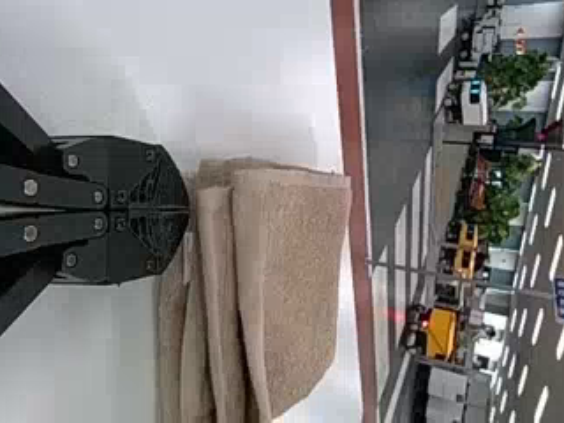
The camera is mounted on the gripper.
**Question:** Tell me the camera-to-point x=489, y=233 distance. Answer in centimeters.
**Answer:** 994 centimeters.

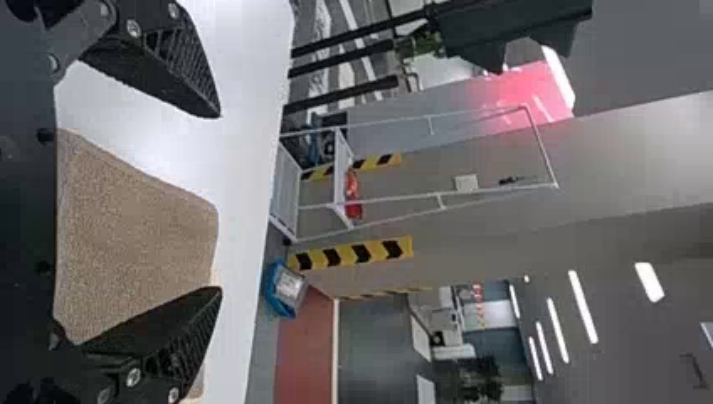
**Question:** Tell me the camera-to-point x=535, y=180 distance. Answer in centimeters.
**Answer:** 202 centimeters.

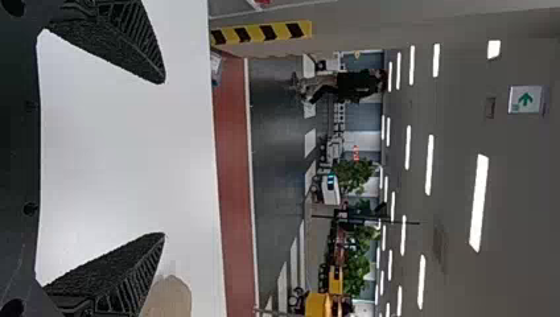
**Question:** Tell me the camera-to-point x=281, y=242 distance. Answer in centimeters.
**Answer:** 480 centimeters.

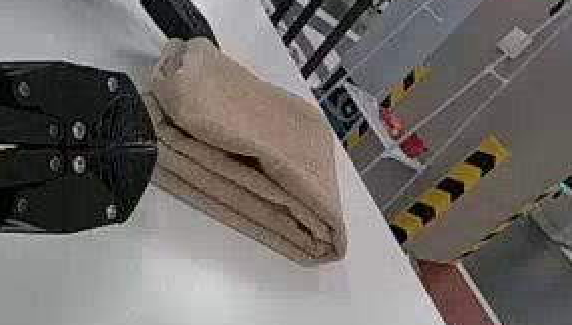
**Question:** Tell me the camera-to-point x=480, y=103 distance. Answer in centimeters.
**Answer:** 204 centimeters.

